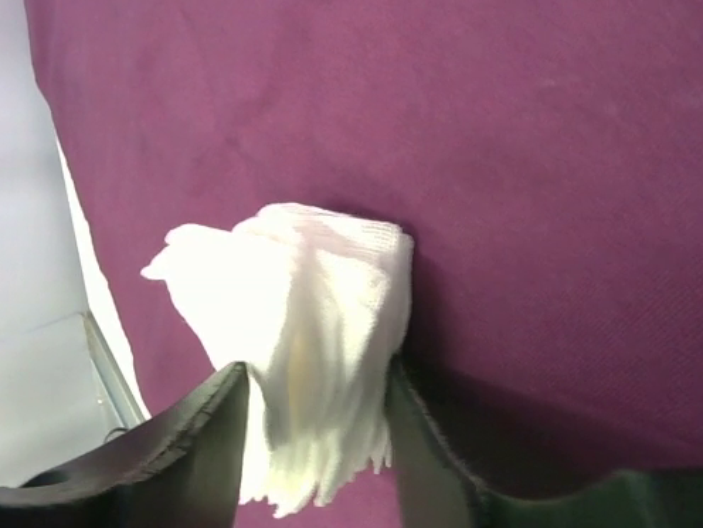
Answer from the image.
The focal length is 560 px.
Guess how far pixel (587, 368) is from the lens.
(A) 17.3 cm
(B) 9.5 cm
(B)

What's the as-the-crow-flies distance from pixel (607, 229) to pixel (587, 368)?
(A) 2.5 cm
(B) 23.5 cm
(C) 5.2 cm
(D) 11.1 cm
(A)

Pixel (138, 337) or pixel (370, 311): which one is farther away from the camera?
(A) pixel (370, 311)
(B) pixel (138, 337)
(B)

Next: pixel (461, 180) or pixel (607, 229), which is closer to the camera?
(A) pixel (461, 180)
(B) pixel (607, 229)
(B)

